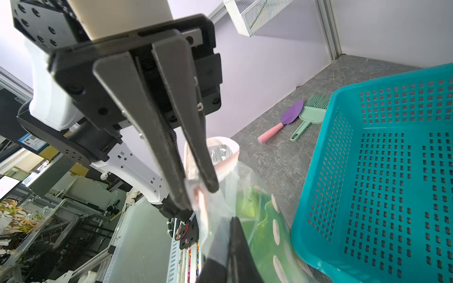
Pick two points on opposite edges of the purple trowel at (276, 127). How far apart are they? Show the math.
True span ≈ 20.5 cm
Edge pixels: (260, 143), (303, 102)
Span in the image = √((303 - 260)² + (143 - 102)²) = 59 px
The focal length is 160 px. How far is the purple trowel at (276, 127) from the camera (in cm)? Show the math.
Depth = focal length · true span / span in the image = 160 · 20.5 / 59 = 55.6 cm
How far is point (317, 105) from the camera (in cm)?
52.5
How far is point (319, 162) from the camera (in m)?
0.294
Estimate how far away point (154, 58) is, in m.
0.095
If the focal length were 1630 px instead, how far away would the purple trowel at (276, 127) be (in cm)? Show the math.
Depth = focal length · true span / span in the image = 1630 · 20.5 / 59 = 566.4 cm
